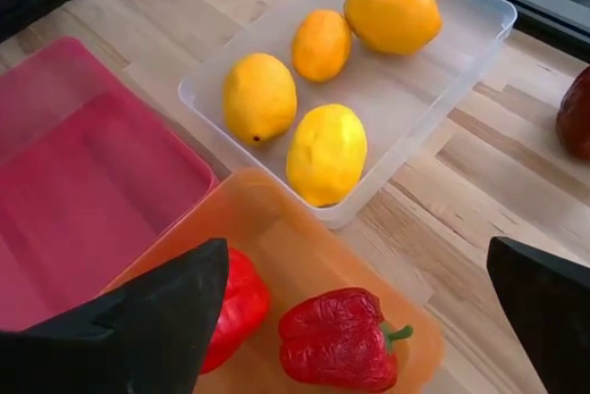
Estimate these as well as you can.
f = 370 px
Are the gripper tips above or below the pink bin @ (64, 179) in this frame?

Below.

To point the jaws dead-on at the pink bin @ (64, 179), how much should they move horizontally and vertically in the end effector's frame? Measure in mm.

280mm left, 62mm down.

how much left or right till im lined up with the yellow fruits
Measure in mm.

14mm left.

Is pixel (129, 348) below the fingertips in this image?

Yes.

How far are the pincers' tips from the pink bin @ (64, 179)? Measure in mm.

380mm.

